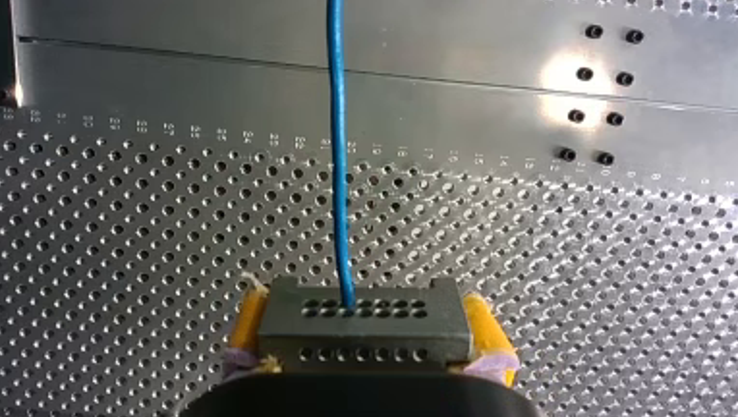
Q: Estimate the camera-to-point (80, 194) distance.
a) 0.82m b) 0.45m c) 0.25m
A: b
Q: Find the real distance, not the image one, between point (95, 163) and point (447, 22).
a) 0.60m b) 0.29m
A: b
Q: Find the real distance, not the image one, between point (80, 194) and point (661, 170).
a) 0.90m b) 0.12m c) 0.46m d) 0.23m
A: c
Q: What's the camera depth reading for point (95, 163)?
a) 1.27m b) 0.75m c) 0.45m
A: c
